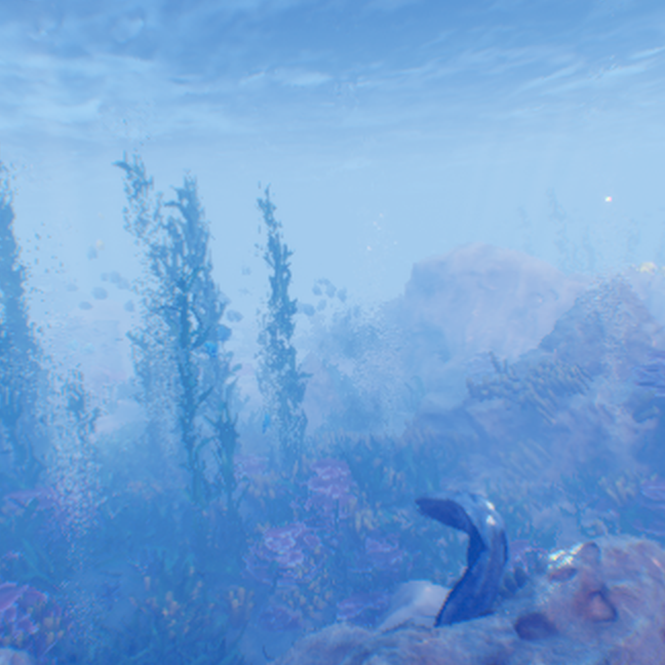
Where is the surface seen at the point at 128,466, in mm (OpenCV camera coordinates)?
(-5118, 3363, 16220)

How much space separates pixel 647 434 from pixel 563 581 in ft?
21.8

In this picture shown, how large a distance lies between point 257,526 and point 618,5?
739 inches

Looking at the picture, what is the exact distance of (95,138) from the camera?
114ft

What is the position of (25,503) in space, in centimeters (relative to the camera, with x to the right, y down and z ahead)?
(-577, 322, 1213)

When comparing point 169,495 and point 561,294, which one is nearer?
point 169,495

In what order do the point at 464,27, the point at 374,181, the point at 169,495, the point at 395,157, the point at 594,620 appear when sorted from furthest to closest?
the point at 374,181 → the point at 395,157 → the point at 464,27 → the point at 169,495 → the point at 594,620

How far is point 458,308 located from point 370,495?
12.4 meters

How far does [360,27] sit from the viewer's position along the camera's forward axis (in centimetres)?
2046

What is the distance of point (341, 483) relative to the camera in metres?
13.8

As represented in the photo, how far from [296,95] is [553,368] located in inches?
752

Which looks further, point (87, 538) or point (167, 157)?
point (167, 157)

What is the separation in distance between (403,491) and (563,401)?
4.04 meters

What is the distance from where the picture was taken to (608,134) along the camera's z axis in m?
49.6

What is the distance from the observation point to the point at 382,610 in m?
11.3

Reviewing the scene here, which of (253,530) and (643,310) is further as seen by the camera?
(643,310)

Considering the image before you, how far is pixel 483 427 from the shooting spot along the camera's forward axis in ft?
52.2

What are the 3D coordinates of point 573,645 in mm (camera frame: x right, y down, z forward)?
(2539, 3313, 7020)

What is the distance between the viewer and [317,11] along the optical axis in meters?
18.7

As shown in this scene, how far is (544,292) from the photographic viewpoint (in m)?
24.0

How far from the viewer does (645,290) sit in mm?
24138

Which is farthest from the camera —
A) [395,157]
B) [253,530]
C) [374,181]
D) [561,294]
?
[374,181]

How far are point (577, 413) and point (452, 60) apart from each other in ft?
53.7
